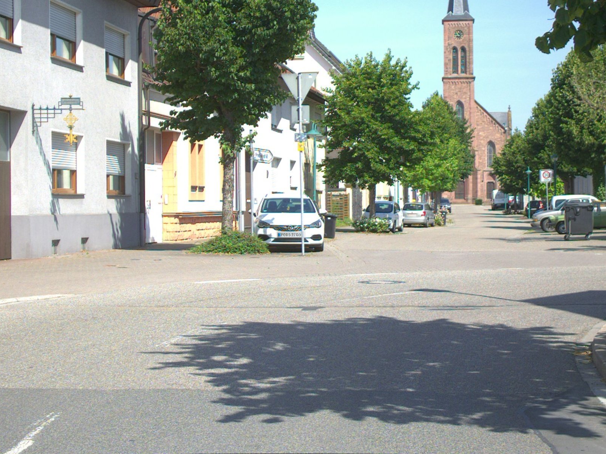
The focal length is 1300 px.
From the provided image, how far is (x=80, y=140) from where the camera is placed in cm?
2783

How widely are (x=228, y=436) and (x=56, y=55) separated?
21.5 meters

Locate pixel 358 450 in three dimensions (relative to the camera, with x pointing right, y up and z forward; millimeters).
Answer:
(334, -1332, 7807)

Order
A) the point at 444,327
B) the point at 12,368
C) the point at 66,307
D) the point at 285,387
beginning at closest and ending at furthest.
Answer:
the point at 285,387 → the point at 12,368 → the point at 444,327 → the point at 66,307

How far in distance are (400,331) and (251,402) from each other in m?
4.85

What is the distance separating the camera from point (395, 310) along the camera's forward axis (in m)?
16.9

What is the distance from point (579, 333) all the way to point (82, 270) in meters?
12.2

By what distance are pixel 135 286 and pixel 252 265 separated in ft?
19.2

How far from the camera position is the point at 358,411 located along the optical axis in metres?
9.11

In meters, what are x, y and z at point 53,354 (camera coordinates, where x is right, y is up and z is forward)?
(-2.36, -1.20, 12.24)

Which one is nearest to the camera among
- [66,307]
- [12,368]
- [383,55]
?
[12,368]

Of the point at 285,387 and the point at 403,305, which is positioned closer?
the point at 285,387

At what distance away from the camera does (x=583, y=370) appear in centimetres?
1116

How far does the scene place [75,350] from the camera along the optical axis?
41.2 feet

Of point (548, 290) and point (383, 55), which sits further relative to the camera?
point (383, 55)

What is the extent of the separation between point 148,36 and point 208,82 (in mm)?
5890

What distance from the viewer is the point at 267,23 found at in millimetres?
30034

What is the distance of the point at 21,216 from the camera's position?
27.6 metres

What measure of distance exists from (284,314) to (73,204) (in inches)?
569

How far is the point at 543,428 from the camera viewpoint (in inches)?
334

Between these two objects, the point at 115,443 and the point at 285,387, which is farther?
the point at 285,387

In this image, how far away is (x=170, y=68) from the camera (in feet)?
105

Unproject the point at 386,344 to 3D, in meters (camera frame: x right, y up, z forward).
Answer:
(0.84, -1.18, 13.13)
